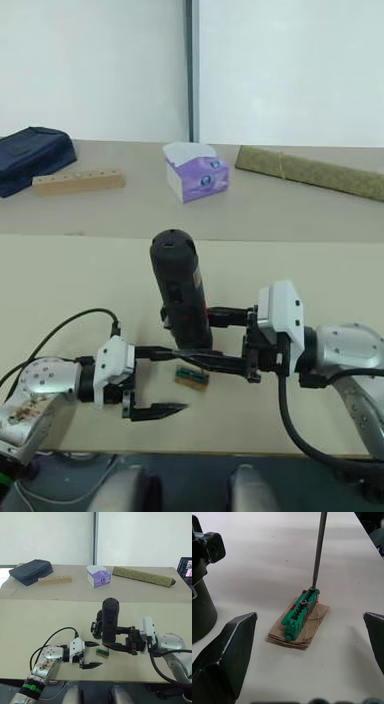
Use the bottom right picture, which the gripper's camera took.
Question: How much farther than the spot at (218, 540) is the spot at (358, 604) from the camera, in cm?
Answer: My estimate is 5 centimetres.

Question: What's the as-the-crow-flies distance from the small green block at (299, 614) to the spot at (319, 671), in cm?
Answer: Best guess: 4 centimetres.

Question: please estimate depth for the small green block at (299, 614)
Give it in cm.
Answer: The depth is 10 centimetres.

